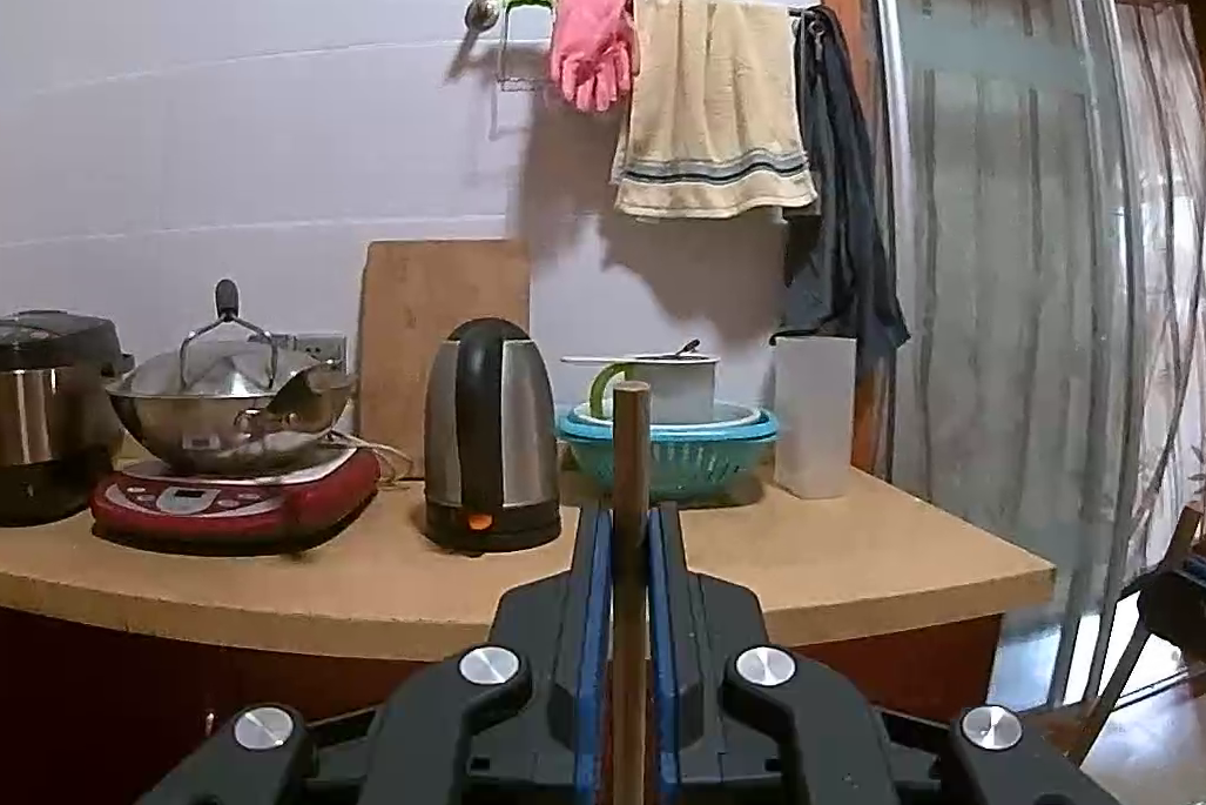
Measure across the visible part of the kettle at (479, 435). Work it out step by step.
True span: about 13.9 cm
Edge pixels: (425, 436), (555, 434)
Span in the image = sqrt((555 - 425)^2 + (436 - 434)^2) = 130 px
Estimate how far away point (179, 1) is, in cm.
102.0
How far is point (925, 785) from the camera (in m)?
0.064
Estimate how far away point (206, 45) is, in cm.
103.2
